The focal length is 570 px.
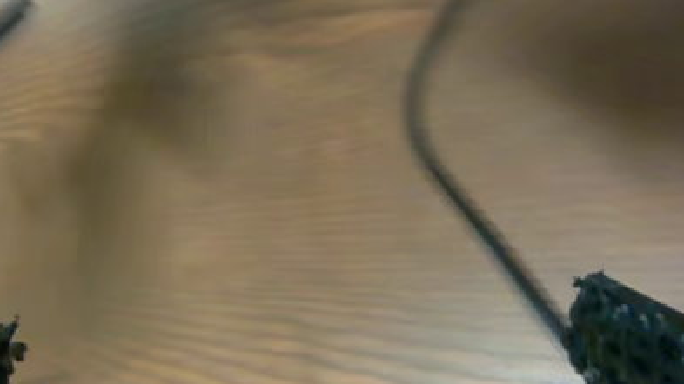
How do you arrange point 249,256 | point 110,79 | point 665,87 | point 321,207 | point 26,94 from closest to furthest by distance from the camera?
point 665,87
point 321,207
point 249,256
point 110,79
point 26,94

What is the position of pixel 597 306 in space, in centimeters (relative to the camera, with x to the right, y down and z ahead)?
(3.8, 1.7, 9.2)

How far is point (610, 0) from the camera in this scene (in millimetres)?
219

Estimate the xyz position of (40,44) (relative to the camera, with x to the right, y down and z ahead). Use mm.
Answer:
(-268, -131, 463)

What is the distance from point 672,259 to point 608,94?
60mm

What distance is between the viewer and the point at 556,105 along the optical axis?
0.23 m

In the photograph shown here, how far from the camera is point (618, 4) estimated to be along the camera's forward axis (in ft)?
0.71

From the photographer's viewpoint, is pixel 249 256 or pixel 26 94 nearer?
pixel 249 256

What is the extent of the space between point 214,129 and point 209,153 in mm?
15

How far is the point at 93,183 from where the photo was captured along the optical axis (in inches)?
15.40

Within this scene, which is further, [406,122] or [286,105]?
[286,105]

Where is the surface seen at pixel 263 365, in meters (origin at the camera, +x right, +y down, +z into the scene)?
(-0.040, 0.087, 0.290)

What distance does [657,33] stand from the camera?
21.0cm

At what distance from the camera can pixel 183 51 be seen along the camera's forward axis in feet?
1.15

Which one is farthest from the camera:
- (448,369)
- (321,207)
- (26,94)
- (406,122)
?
(26,94)

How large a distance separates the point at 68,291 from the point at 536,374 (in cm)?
31.8

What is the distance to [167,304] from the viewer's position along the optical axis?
33.3 cm

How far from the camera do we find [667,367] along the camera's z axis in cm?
7.9

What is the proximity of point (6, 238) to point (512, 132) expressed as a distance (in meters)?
0.42

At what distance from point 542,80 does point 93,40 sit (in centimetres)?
33.8

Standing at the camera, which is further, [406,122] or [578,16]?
[406,122]

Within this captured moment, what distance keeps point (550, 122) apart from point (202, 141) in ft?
0.64

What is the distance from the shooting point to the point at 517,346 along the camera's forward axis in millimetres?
225
